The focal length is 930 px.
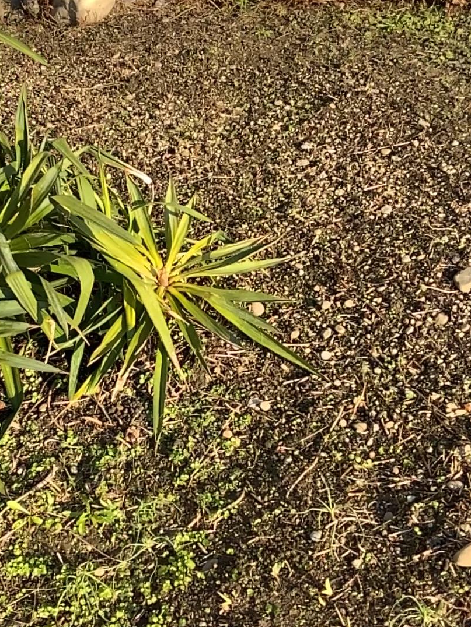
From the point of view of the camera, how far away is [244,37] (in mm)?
4477

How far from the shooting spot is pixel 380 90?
3757 mm

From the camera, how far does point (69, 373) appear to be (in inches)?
83.7

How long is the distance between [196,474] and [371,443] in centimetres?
37

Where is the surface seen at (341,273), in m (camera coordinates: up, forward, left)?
(0.11, 2.53, -0.28)

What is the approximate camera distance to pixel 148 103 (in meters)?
3.70

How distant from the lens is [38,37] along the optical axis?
460 centimetres

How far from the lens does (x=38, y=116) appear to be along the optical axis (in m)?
3.57

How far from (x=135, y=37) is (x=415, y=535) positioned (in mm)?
3405

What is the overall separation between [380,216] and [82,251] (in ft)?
3.10

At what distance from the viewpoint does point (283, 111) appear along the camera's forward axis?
11.7 feet

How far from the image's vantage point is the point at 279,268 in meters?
2.56

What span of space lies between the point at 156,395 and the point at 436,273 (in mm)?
872

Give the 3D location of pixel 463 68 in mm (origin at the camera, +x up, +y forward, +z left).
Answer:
(1044, 4003, -965)

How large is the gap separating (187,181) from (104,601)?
168 cm

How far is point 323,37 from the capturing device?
175 inches

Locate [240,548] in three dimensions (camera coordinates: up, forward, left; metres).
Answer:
(-0.44, 1.74, -0.01)
